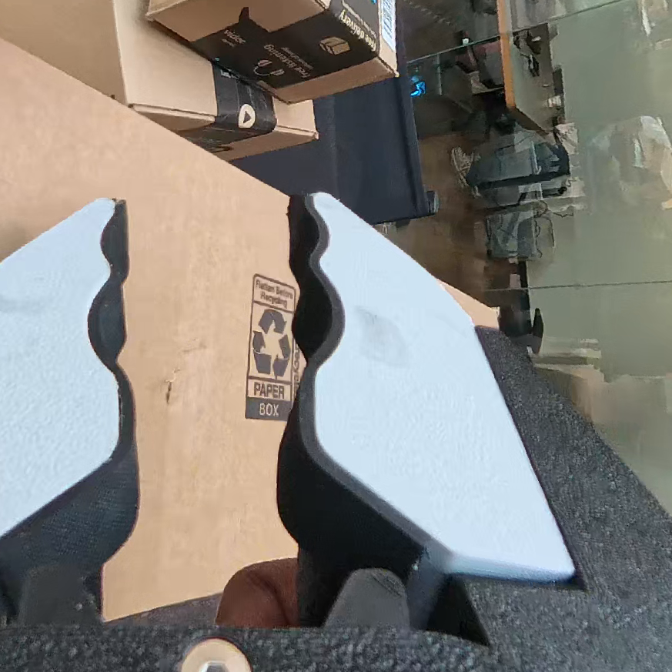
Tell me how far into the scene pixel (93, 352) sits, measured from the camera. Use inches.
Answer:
Roughly 3.2 inches
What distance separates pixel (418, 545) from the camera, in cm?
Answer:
Roughly 7.0 centimeters
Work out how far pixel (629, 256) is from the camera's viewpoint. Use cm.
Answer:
Roughly 224.1 centimeters
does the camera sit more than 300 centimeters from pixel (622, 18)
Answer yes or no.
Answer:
No
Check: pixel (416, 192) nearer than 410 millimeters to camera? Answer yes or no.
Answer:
No
